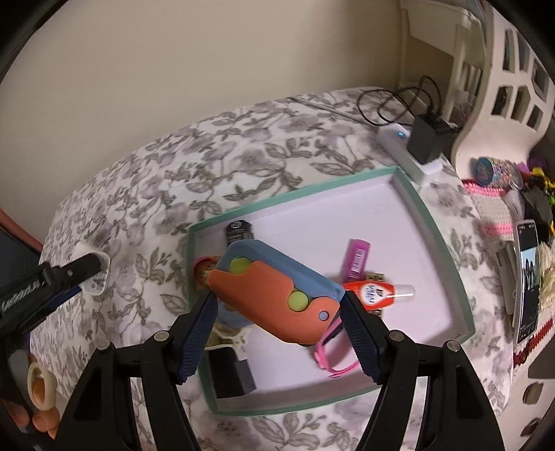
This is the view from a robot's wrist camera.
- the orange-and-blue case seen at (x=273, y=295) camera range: 4.2 in
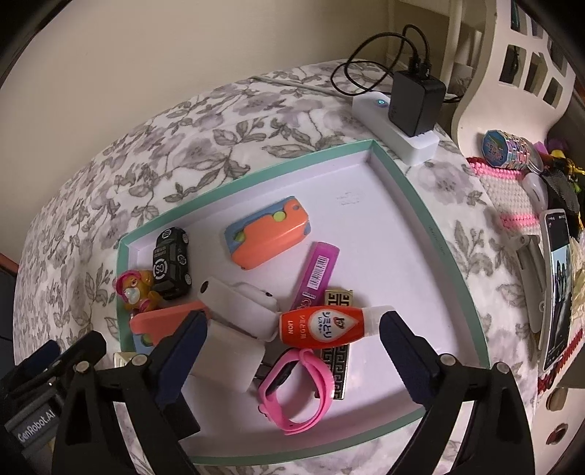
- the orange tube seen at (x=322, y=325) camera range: 5.1 in
